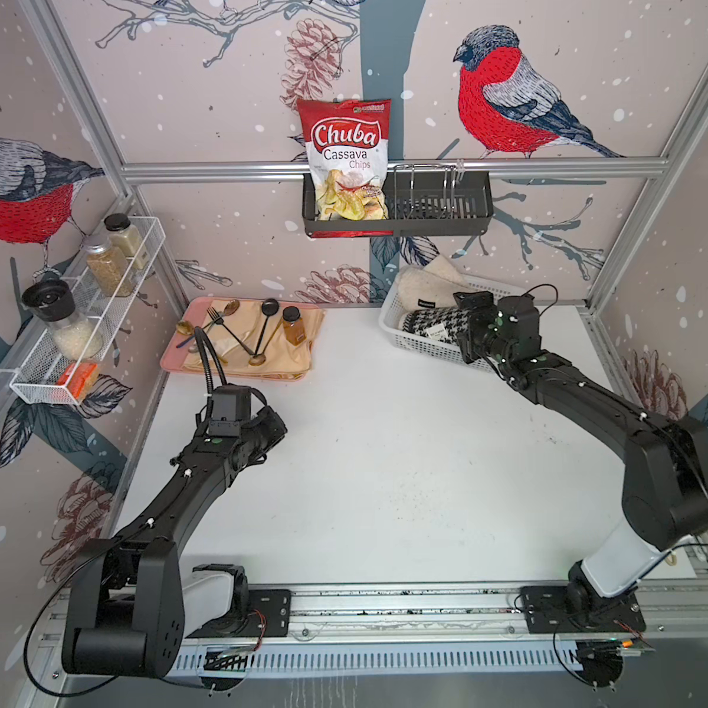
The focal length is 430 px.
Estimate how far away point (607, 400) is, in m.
0.56
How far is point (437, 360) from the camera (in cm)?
108.0
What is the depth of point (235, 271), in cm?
119.7
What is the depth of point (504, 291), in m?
1.14
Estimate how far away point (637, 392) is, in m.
1.09
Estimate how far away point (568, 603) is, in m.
0.73
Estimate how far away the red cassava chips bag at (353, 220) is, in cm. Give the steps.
Actual size ≈ 14.9 cm
Edge pixels: (317, 220), (389, 219)
Size in the image = √((389 - 317)² + (220 - 219)²) = 72 px
Distance from the camera = focal length × actual size / size in the image = 430 × 14.9 / 72 = 89.0 cm
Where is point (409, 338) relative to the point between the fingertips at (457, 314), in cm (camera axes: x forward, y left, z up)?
14.9, 8.6, -5.2
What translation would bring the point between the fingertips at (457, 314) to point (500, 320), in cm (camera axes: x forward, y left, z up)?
-19.6, -3.0, -2.3
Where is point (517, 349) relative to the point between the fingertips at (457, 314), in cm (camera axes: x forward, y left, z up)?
-20.7, -5.5, -7.0
